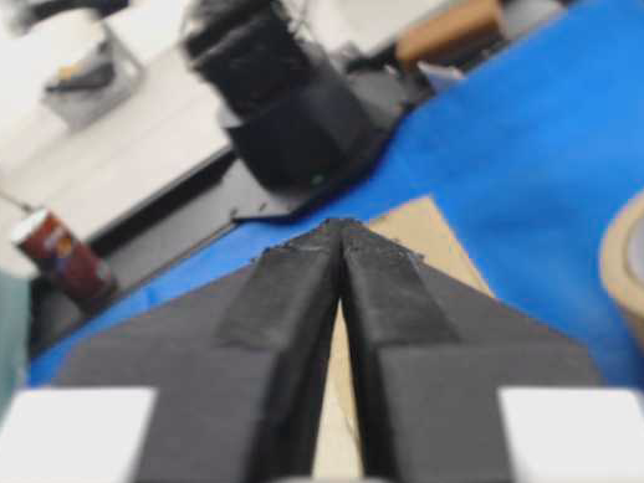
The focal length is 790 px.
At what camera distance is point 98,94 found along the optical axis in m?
4.588

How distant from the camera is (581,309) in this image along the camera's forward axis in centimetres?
43.2

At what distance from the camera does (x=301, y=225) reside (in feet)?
2.151

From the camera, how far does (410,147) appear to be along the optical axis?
25.51 inches

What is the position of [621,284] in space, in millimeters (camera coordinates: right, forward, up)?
(141, 371, -21)

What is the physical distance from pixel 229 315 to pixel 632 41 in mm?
581

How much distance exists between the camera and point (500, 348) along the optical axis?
74mm

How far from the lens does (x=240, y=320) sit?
8.4cm

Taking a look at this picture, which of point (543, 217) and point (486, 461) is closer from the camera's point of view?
point (486, 461)

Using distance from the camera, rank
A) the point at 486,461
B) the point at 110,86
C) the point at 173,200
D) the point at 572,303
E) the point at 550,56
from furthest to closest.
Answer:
the point at 110,86 > the point at 173,200 > the point at 550,56 > the point at 572,303 > the point at 486,461

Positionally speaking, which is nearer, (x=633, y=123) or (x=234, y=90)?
(x=633, y=123)

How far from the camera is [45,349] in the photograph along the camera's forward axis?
0.776 m

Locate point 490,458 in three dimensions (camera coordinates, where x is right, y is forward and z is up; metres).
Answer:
(0.013, 0.062, -0.017)

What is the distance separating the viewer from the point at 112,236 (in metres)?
0.865

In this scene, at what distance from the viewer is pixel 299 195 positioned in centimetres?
67.6

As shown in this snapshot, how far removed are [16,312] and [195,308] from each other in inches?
32.23

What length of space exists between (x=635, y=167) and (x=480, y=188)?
11.0 cm

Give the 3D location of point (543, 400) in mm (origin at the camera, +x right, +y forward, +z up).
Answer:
(19, 67, -14)

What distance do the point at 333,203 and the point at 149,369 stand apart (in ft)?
1.910

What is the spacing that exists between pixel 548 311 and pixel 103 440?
0.407 metres

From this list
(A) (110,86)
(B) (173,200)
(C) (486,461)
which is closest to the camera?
(C) (486,461)

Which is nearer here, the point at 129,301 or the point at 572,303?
the point at 572,303

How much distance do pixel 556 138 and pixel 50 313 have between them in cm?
54.5
